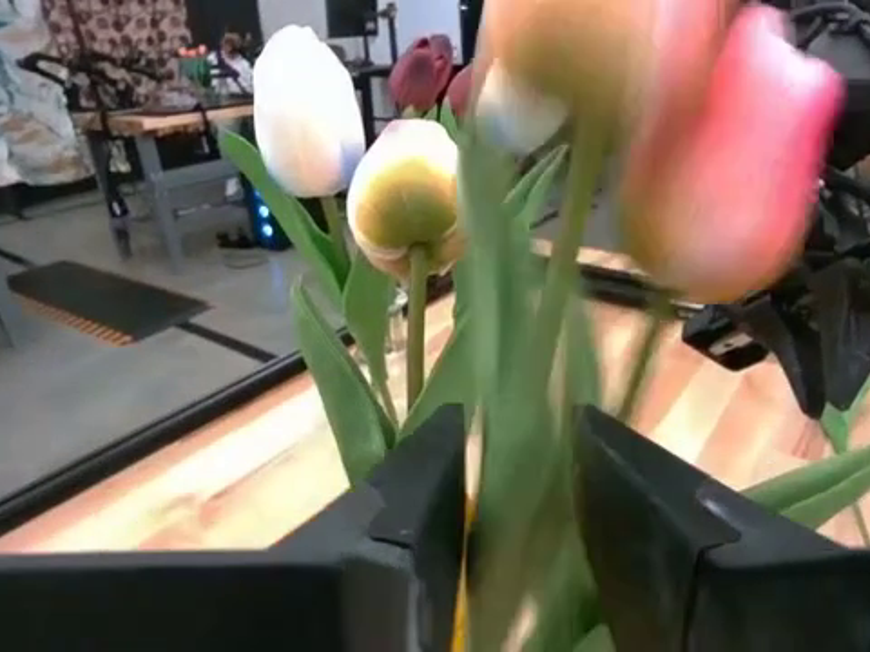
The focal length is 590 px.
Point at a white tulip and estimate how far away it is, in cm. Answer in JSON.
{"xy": [309, 125], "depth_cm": 16.8}
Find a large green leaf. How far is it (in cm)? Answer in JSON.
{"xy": [314, 245], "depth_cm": 20.4}
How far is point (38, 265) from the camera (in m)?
3.550
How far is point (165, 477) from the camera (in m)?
0.500
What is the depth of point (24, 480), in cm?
181.5
